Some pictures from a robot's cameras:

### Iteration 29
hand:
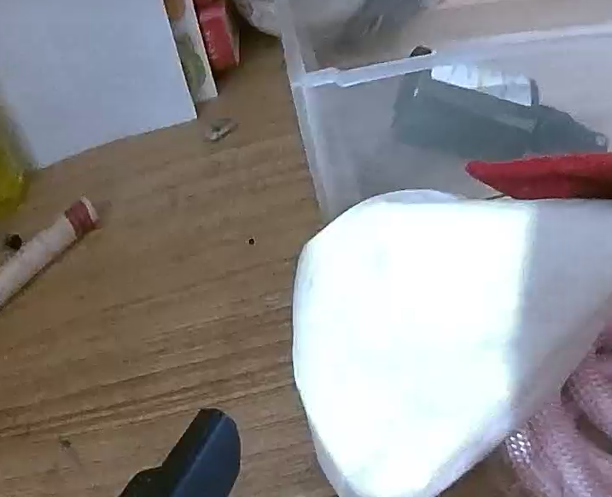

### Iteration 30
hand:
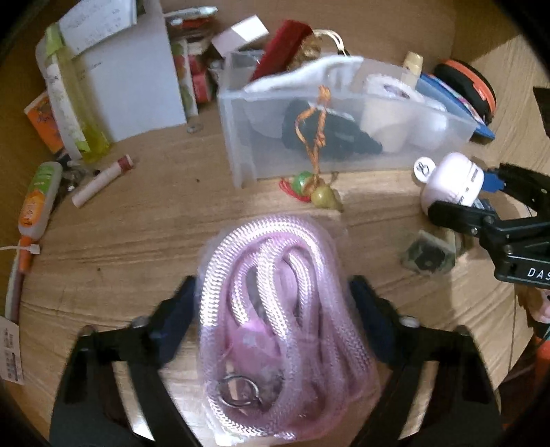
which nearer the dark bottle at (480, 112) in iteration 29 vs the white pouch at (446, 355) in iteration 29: the white pouch
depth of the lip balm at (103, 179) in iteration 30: 16.0 cm
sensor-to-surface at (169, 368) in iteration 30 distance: 8.7 cm
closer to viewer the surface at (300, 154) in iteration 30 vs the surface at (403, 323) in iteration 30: the surface at (403, 323) in iteration 30
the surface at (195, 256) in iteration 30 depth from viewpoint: 12.9 cm
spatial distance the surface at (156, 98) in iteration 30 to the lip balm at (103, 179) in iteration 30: 11.2 cm
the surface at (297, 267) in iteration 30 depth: 10.6 cm
